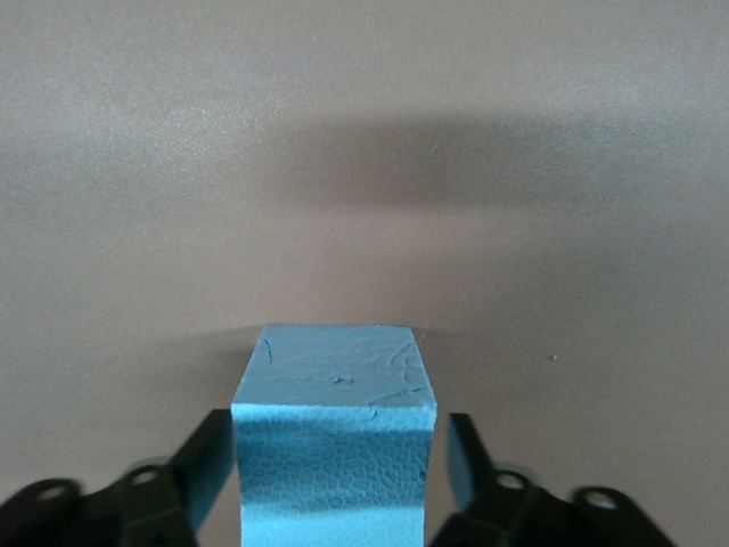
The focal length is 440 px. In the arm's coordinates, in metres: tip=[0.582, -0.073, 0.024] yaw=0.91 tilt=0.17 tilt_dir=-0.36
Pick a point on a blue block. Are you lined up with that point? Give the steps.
Blue block: at (335, 439)
Spot straight below the gripper: (340, 445)
Error right in the picture ≈ -0.001 m
Error up in the picture ≈ 0.027 m
Picture right, in the arm's axes = (cos(yaw), sin(yaw)) = (cos(0.91), sin(0.91)) = (0.614, 0.790)
Picture up, in the arm's axes = (-sin(yaw), cos(yaw)) = (-0.790, 0.614)
Move = error right · picture right + error up · picture up = -0.001 · (0.614, 0.790) + 0.027 · (-0.790, 0.614) = (-0.022, 0.016) m
New position = tip + move = (0.582, -0.073) + (-0.022, 0.016) = (0.560, -0.057) m
Length of the move = √((-0.022)² + 0.016²) = 0.027 m
Lined up (within 0.02 m)? 0.027 ≥ 0.02, so no
